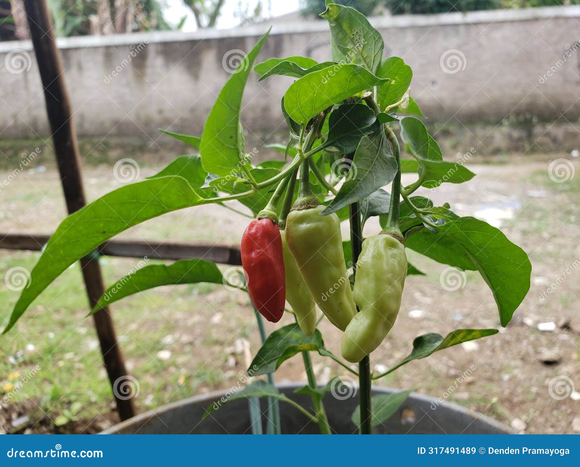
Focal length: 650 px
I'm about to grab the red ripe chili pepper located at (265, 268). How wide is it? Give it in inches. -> around 0.6 inches
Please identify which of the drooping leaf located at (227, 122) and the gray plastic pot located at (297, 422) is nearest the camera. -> the drooping leaf
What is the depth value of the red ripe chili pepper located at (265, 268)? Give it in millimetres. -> around 252 millimetres
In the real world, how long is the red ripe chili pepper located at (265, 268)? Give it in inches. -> around 1.6 inches
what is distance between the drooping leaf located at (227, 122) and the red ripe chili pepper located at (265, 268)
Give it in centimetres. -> around 5.9 centimetres
